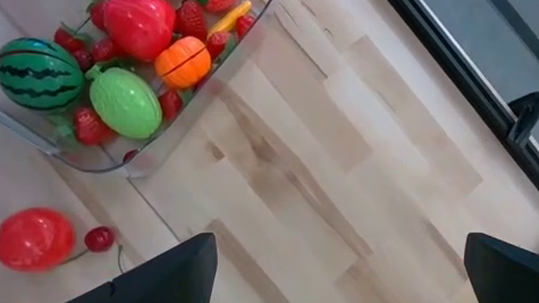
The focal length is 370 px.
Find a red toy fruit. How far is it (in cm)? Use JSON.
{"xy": [35, 240], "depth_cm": 29.4}
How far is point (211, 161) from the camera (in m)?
0.38
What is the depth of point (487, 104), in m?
0.44
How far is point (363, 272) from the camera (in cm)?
39.5
